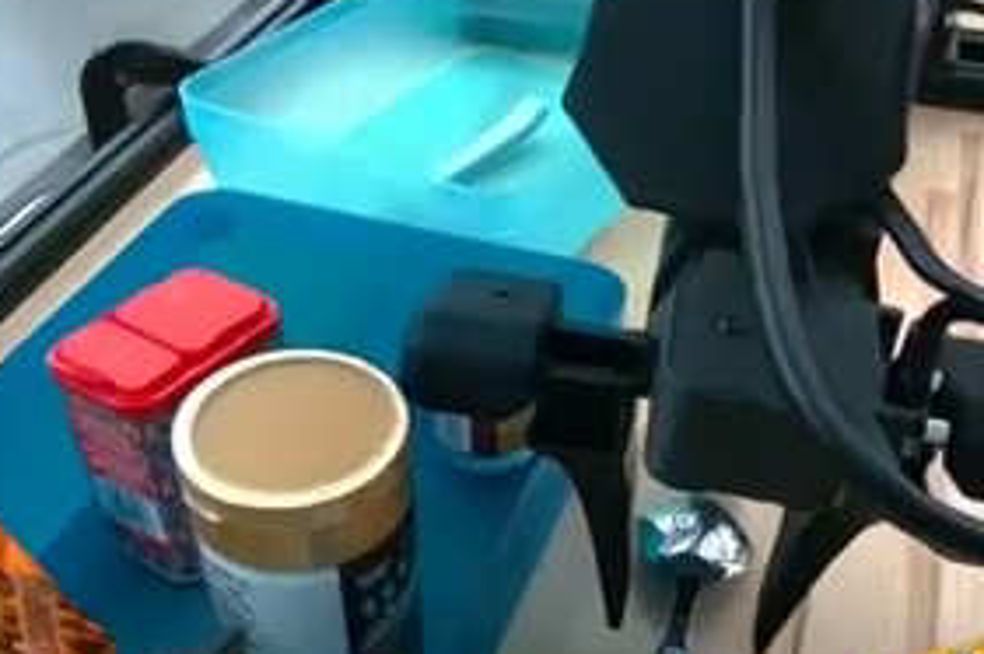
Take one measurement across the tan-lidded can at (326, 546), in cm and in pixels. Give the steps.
Actual size ~ 5.2 cm
Endpoints: (201, 555), (414, 541)
Size in pixels = sqrt((414 - 201)**2 + (555 - 541)**2) = 213 px
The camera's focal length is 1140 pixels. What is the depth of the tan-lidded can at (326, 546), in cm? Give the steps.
Depth = focal length * actual size / size in pixels = 1140 * 5.2 / 213 = 27.8 cm
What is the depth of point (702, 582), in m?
0.391
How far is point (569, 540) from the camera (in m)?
0.409
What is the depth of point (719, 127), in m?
0.212
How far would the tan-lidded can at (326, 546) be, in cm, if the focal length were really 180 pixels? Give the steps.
Depth = focal length * actual size / size in pixels = 180 * 5.2 / 213 = 4.4 cm
